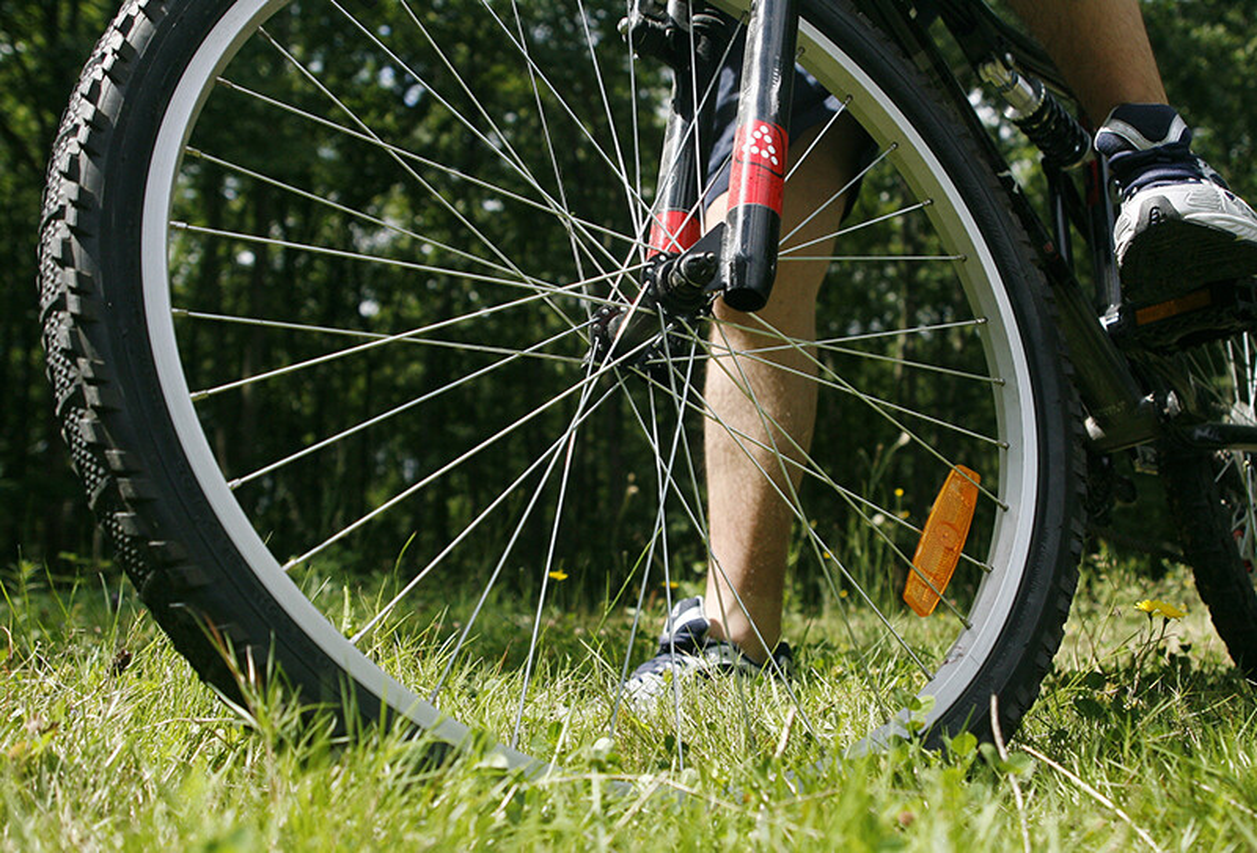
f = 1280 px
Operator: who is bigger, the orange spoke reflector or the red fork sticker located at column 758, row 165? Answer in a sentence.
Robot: I'd go with the orange spoke reflector.
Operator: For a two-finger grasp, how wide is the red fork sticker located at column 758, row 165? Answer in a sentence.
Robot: I'd put it at 32 mm.
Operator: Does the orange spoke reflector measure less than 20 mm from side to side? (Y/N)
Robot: N
